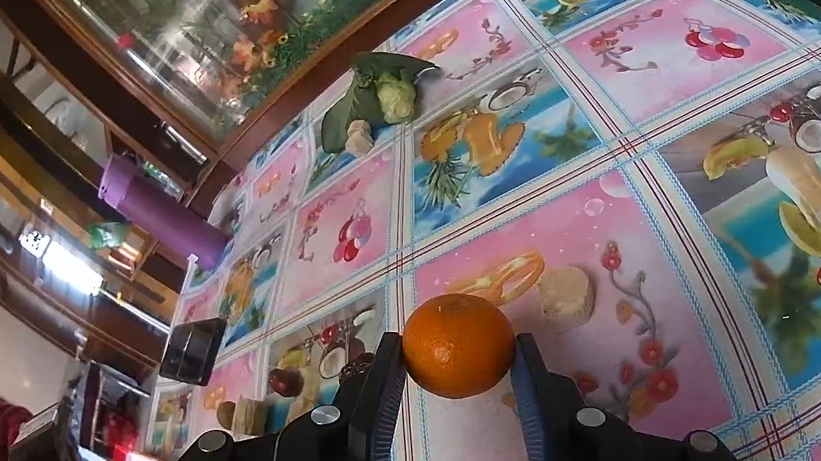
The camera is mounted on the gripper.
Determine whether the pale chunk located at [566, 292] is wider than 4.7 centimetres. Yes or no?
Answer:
no
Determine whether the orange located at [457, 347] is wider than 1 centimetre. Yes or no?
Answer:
yes
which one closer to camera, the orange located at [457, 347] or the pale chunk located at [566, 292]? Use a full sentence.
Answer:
Looking at the orange located at [457, 347] and the pale chunk located at [566, 292], what sits nearer the lens is the orange.
